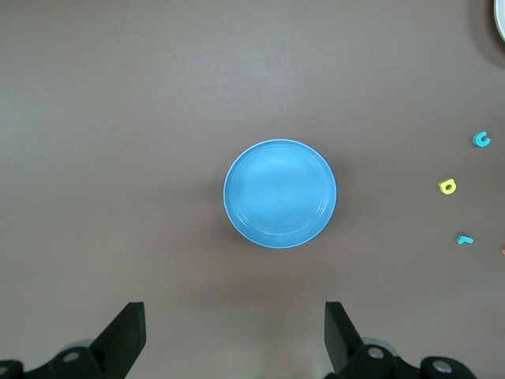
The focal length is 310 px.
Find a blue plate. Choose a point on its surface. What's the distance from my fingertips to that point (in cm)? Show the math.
Where the fingertips would meet: pixel (235, 308), depth: about 16.4 cm
Blue plate: pixel (279, 193), depth: about 55.4 cm
Forward = object depth - fingertip depth = 55.4 - 16.4 = 39.0 cm
Right of the fingertips: about 5.5 cm
Down from the fingertips: about -6.1 cm
Total distance = sqrt(forward^2 + right^2 + down^2) = sqrt(39.0^2 + 5.5^2 + (-6.1)^2) = 39.9 cm
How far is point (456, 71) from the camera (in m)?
0.500
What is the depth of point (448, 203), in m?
0.554
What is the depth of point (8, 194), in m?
0.572
